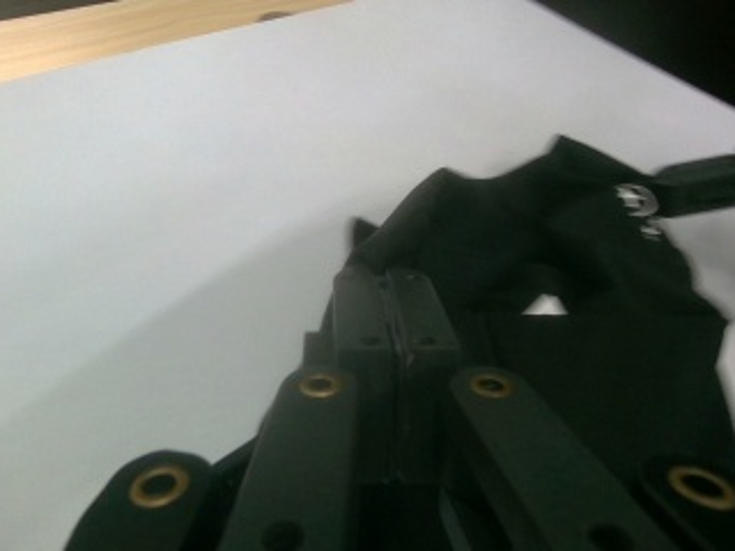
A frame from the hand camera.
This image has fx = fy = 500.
(1) Is the camera closer to the surface at <350, 26> than to the surface at <104, 407>? True or false?
Solution: false
(2) Can you tell how much farther the camera is from the surface at <407, 53> than from the surface at <5, 67>? No need to be exact.
Solution: 9 centimeters
(3) Please tell me the depth of the surface at <444, 127> as seen from the camera. No need to be exact.
Solution: 33 centimeters
(4) If you measured straight from the surface at <407, 53> to the surface at <5, 67> with a ruler, what would you get? No need to be exact.
Solution: 28 centimeters
(5) how far apart the surface at <21, 239> and the surface at <350, 26>
No need to be exact.
Solution: 30 centimeters
(6) Tell me if the surface at <180, 317> is nearer to the camera than 30 centimeters. True or false?
Solution: true
(7) Tell me how far into the scene the surface at <21, 239> sits, measured from the camera. No need to be exact.
Solution: 20 centimeters
